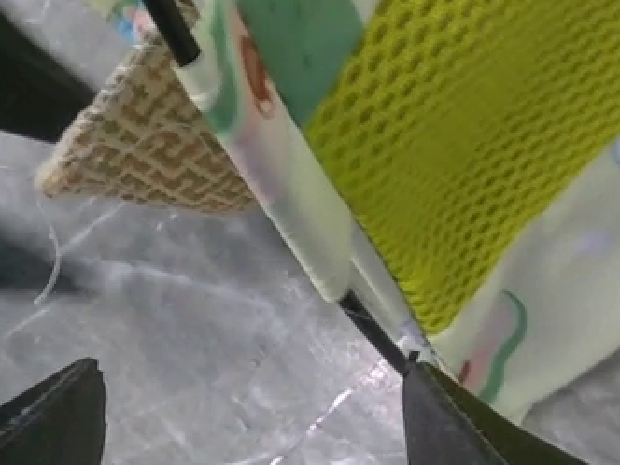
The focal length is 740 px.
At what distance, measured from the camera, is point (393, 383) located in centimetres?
26.3

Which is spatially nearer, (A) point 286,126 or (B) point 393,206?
(A) point 286,126

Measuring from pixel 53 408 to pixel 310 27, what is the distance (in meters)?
0.08

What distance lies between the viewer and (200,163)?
0.17m

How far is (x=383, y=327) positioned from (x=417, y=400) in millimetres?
36

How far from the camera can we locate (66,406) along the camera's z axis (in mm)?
118

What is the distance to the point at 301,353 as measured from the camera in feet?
0.92

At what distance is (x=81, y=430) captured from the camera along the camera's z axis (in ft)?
0.41

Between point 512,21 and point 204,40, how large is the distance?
7.0cm

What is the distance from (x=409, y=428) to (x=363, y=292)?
0.098 ft

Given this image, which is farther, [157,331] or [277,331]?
[157,331]

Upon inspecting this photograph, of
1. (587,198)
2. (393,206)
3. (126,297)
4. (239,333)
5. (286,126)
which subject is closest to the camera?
(286,126)

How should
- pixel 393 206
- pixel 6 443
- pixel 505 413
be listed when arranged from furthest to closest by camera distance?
1. pixel 505 413
2. pixel 393 206
3. pixel 6 443

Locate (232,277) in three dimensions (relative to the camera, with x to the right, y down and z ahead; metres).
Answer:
(-0.032, 0.019, 0.300)

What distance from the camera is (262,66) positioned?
0.404 ft

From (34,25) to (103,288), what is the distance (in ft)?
0.47

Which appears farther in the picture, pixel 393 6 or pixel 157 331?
pixel 157 331

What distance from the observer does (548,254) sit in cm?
19.8

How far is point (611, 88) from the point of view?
170mm

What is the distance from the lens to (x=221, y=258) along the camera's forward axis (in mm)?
304

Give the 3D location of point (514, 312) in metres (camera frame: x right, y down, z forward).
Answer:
(0.057, 0.023, 0.206)

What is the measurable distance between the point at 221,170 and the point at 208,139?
0.01 meters

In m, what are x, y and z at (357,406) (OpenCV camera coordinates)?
(0.017, 0.064, 0.268)
